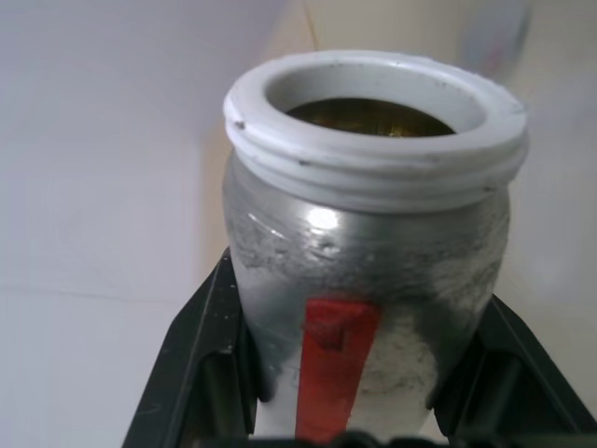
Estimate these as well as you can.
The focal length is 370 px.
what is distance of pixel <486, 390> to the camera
Estimated at 2.5 in.
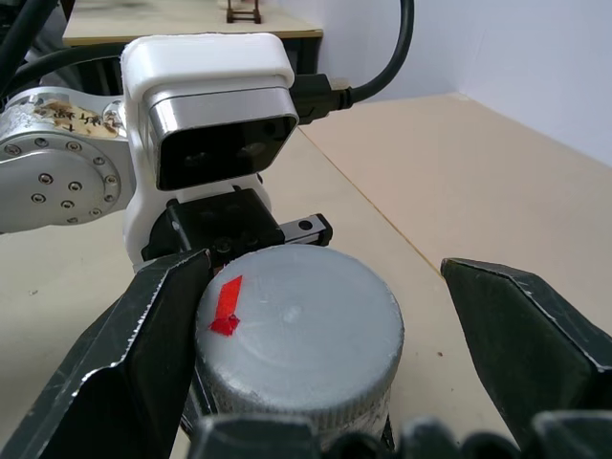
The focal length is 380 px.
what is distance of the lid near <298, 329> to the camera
Estimated at 3.1 in.
